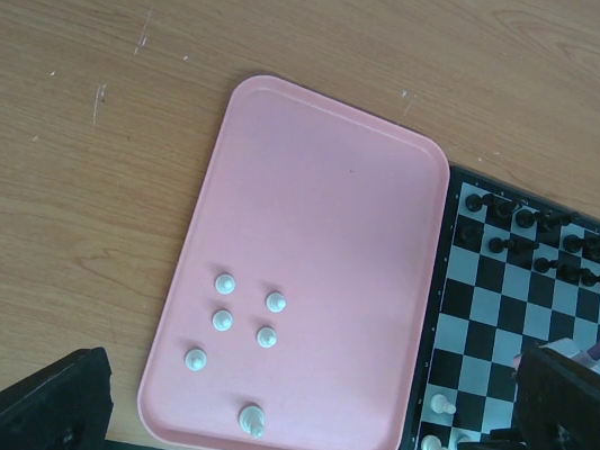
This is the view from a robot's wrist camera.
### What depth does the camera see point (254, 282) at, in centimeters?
That's 36.6 cm.

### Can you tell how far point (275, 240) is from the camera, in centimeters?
It's roughly 37.5 cm from the lens.

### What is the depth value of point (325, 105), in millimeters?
403 mm or so.

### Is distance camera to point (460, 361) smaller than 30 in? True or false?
True.

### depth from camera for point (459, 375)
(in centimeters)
The depth is 39.5 cm.

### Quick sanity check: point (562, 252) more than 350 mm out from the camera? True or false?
True.

